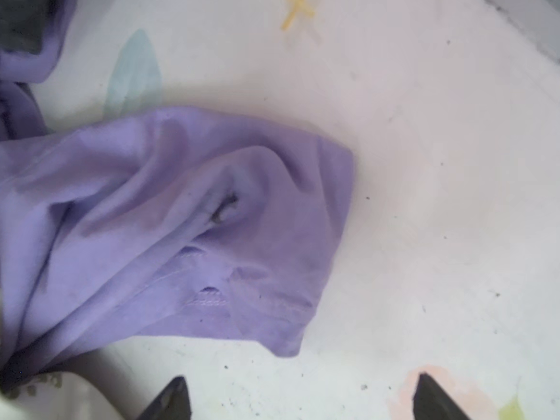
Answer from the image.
Operator: From the tips of the fingers, how far forward along the approach axis is the stitched hem at [208, 298]? Roughly is fine.
Robot: 0.06 m
Operator: Is 0.1 m more than the distance from the fingertips to the lavender cloth at [157, 224]?
Robot: yes
Operator: Is the stitched hem at [208, 298] left or right of the robot hand?
Robot: left
